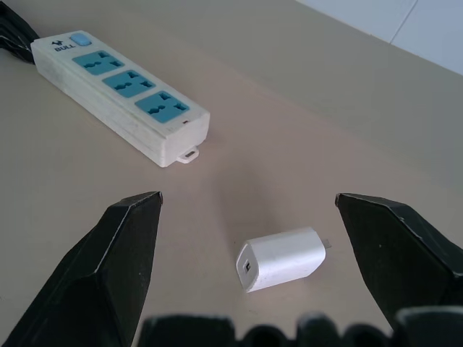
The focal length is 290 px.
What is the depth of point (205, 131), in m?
0.271
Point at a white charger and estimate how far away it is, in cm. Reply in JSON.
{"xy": [280, 259], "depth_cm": 17.4}
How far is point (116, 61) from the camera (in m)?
0.278
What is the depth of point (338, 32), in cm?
46.0
